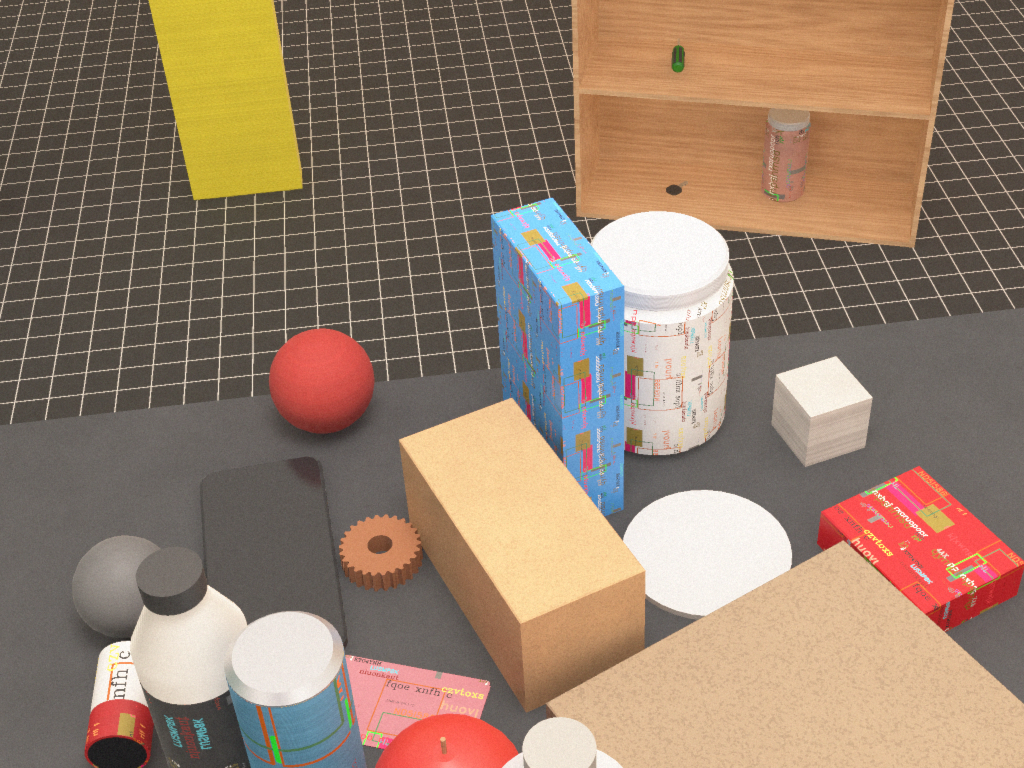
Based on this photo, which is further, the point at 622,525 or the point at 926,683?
the point at 622,525

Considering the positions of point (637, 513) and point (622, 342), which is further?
point (637, 513)

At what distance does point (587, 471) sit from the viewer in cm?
86.4

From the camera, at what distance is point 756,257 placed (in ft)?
7.853

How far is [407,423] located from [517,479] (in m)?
0.167

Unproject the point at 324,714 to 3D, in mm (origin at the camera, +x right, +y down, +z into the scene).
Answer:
(-83, 146, 658)

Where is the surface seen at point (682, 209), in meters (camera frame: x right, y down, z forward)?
(0.284, -0.291, 2.488)

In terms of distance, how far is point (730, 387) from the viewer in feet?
3.206

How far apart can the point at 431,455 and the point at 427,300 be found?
5.012ft

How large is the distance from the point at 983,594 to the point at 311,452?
41.4 cm

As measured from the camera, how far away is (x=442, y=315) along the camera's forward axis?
2320 mm

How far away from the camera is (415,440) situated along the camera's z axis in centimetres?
84.4

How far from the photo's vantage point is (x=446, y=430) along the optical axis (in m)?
0.849

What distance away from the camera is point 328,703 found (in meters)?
0.657

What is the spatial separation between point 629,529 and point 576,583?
0.128 m

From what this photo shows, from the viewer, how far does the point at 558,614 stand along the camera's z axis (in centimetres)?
75.2
